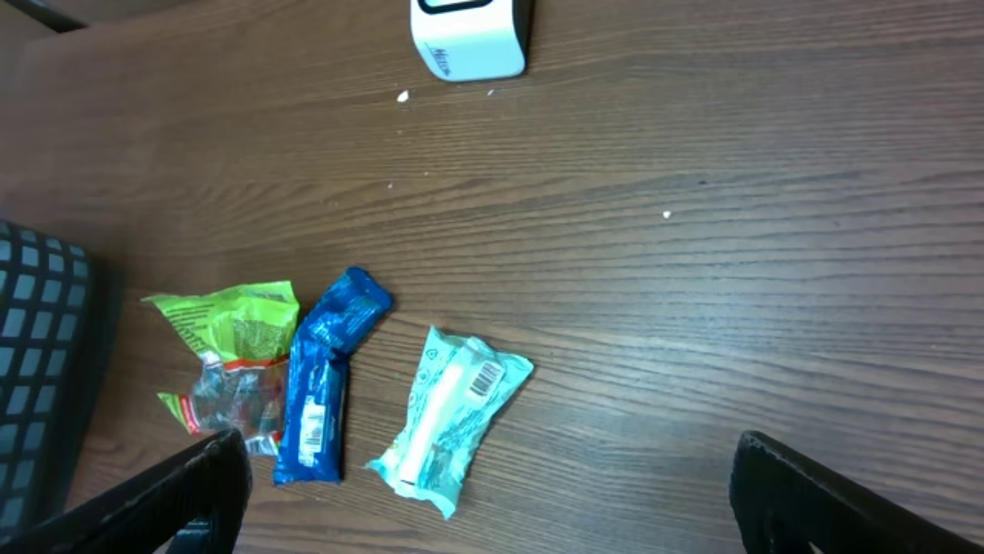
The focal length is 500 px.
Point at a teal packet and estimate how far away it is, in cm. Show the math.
Position in the image: (469, 376)
Edge pixels: (407, 497), (484, 343)
Span in pixels = √((484 − 407)² + (497 − 343)²) = 172 px
Real span ≈ 12.2 cm
Distance from the camera = focal length × real span ÷ span in pixels = 500 × 12.2 ÷ 172 = 35.5 cm
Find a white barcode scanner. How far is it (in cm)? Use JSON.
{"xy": [469, 31], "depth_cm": 39.0}
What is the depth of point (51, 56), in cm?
75.6
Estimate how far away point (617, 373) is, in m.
0.348
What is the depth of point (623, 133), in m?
0.384
